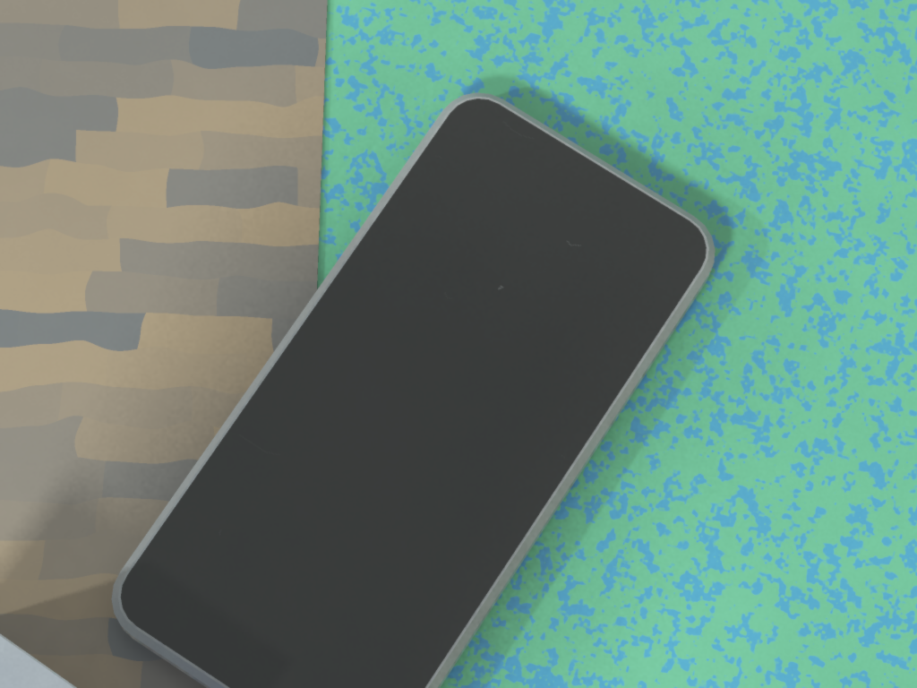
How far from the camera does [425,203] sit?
581 millimetres

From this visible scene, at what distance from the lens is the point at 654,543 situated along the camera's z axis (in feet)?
1.871

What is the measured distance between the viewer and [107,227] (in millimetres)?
587

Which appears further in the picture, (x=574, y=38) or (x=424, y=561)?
(x=574, y=38)

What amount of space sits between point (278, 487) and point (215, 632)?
33 millimetres

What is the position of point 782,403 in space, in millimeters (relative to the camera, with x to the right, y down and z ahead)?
(70, 13, 579)

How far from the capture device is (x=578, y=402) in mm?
569

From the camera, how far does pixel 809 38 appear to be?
603mm

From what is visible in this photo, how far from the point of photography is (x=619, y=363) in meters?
0.571

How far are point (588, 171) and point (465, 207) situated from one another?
0.028m

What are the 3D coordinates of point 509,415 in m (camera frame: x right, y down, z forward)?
(0.011, 0.015, 0.568)

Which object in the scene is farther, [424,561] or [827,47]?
[827,47]

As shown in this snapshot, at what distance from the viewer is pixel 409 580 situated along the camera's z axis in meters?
0.558

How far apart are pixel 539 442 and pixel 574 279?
0.037 meters

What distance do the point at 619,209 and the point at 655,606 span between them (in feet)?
0.282

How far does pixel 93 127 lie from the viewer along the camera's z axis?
0.594m

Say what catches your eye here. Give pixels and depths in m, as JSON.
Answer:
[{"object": "phone", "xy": [418, 416], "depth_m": 0.568}]
